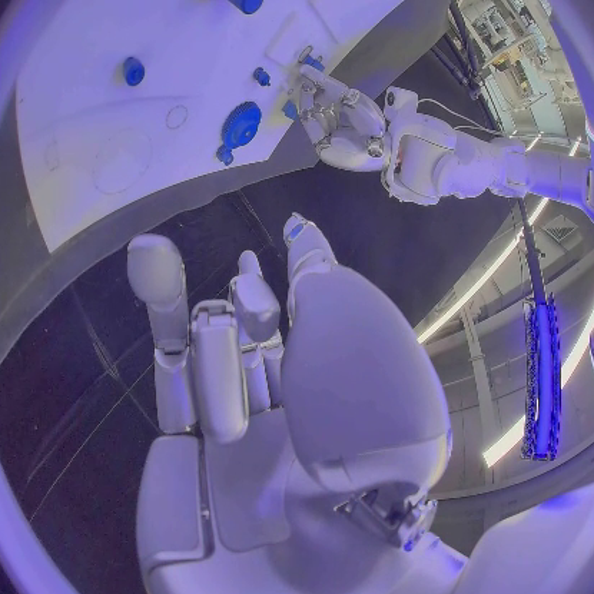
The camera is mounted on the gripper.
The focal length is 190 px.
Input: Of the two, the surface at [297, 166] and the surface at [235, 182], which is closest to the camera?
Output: The surface at [235, 182] is nearer the lens.
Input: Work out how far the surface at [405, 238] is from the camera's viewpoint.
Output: Roughly 97.7 cm from the viewpoint.
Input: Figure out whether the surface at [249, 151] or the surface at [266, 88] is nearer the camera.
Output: The surface at [266, 88] is in front.
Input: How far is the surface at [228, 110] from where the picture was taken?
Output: The depth is 18.2 cm.
